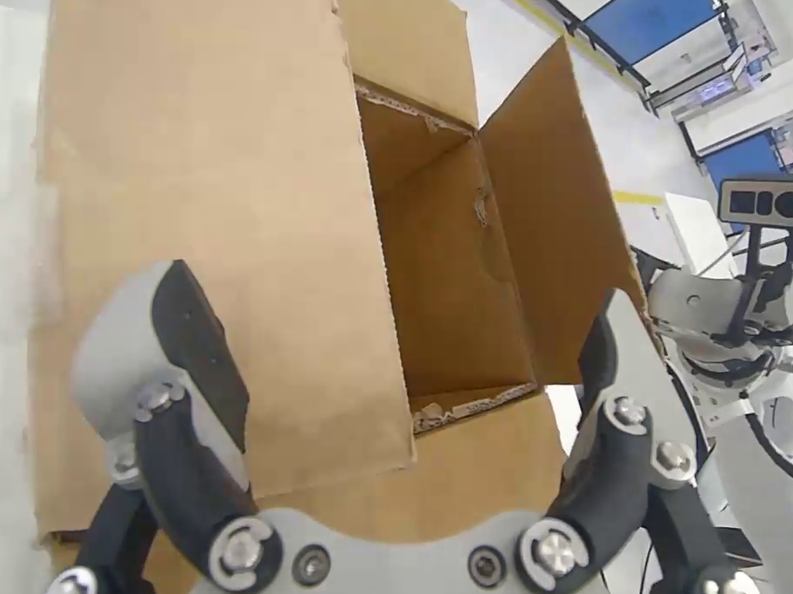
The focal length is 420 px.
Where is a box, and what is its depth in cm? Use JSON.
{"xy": [399, 268], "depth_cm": 43.5}
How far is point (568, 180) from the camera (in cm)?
29.6
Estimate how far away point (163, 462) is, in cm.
7.1
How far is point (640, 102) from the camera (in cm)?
484.1
